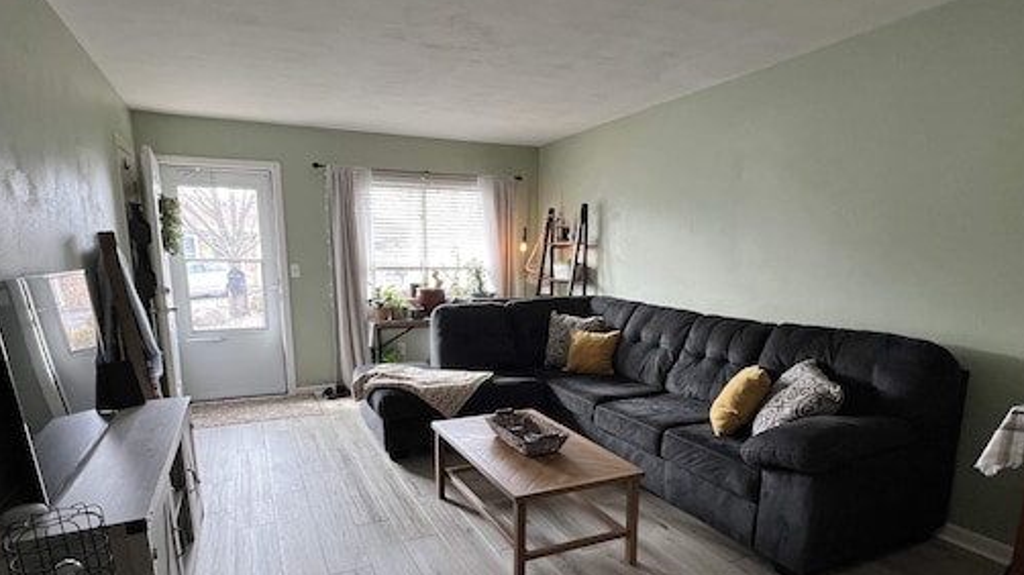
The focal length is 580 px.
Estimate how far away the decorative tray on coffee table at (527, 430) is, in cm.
271.5
